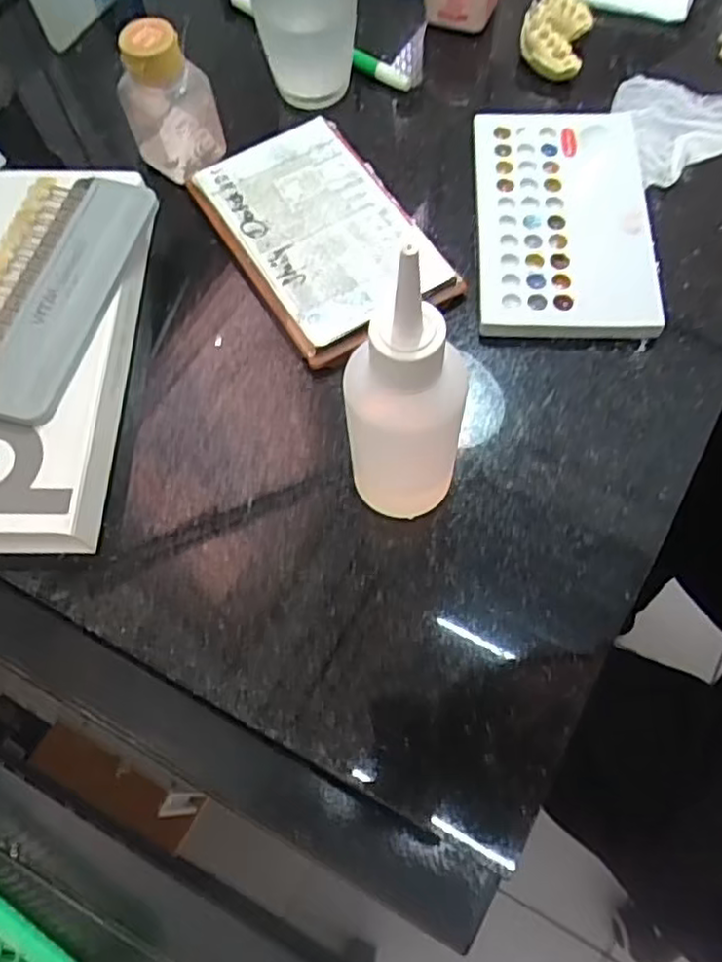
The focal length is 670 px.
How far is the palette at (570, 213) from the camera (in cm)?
37.8
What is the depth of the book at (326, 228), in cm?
37.7
